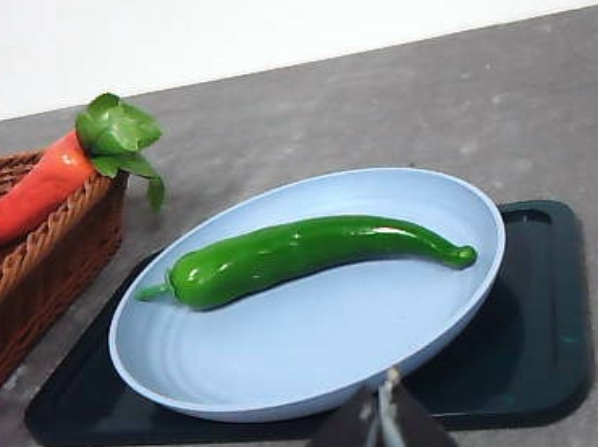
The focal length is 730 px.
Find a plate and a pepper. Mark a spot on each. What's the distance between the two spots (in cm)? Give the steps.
Plate: pixel (286, 352), depth ~ 35.1 cm
Pepper: pixel (240, 265), depth ~ 38.3 cm
Gap in the image plane ~ 5.1 cm
Depth gap = 38.3 - 35.1 = 3.2 cm
Total distance = sqrt(gap in the image plane**2 + depth gap**2) = sqrt(5.1**2 + 3.2**2) = 6.0 cm
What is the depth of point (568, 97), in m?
0.53
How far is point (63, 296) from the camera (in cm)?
44.0
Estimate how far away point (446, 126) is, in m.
0.54
